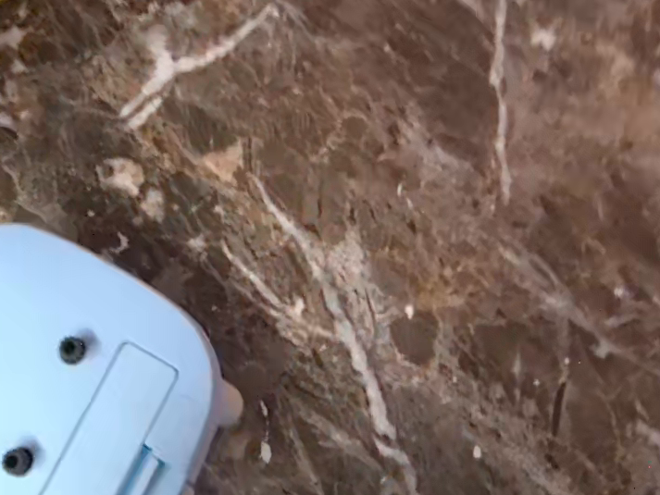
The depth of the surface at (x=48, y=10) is 22 cm.
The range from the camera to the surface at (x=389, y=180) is 23 cm.
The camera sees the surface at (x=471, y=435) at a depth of 21 cm.
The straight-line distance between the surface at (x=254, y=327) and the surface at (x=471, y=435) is 8 cm.
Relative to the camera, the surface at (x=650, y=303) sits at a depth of 23 cm.
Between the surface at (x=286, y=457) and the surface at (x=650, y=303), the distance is 13 cm.
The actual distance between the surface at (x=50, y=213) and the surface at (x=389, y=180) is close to 12 cm.
